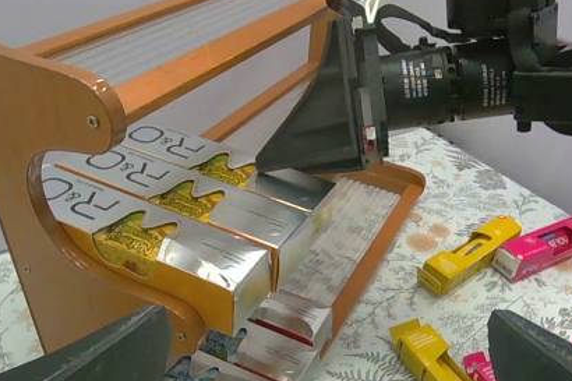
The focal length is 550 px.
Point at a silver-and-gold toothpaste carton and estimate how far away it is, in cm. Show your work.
Pixel: (183, 257)
Edges: (52, 213), (264, 298)
Size in the image = √((264 - 52)² + (298 - 213)²) = 228 px
True size ≈ 14.7 cm
Distance from the camera = focal length · true size / size in the image = 550 · 14.7 / 228 = 35.5 cm
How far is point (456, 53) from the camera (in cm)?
38.6
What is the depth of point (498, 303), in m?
0.63
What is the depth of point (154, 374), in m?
0.14
